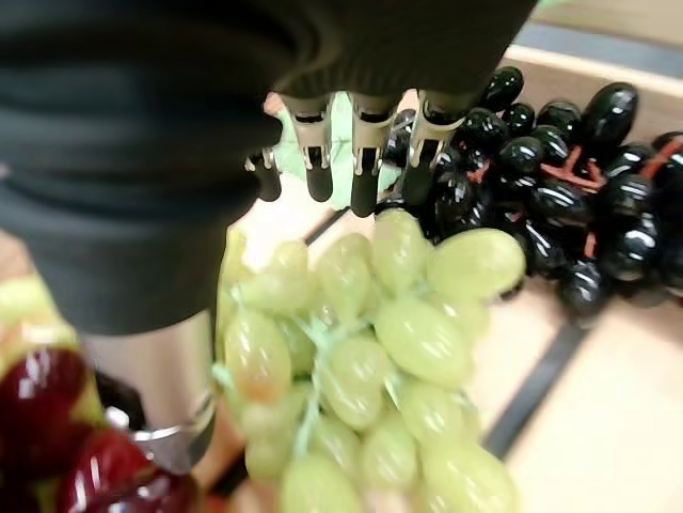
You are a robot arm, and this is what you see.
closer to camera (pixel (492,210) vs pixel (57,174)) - pixel (57,174)
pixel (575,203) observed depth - 15.9cm
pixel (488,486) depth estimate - 10.4cm
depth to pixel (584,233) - 16.6cm
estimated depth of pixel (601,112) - 16.8cm
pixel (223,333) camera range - 12.5cm
